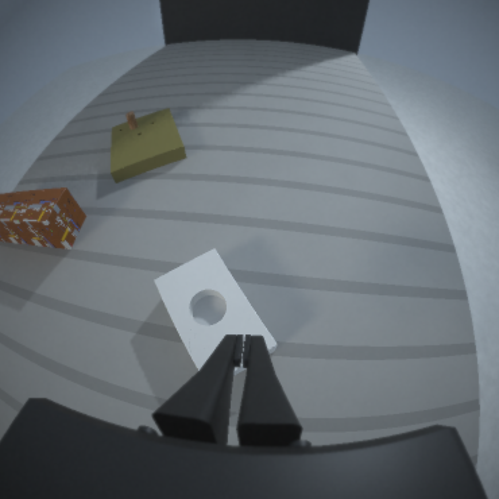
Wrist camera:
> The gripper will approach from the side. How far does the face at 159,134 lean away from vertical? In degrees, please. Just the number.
90
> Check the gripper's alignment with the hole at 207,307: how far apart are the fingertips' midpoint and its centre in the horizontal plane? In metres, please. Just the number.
0.044
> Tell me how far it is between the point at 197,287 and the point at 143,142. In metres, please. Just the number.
0.226
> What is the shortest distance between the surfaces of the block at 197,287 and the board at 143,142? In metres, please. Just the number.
0.158
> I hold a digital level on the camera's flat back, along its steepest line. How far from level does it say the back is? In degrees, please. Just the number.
32
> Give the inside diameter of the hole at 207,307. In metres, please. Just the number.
0.026
